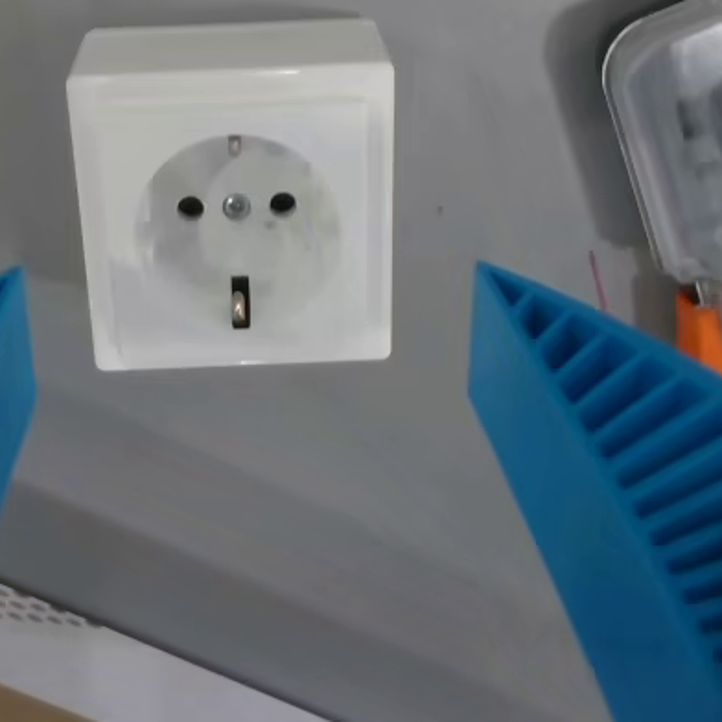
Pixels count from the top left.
What does the white socket measure across, in inches? Round it. -> roughly 2 inches
Estimate how far from the lens the white socket is. Report lengths in inches. Round it. -> The depth is 9 inches.
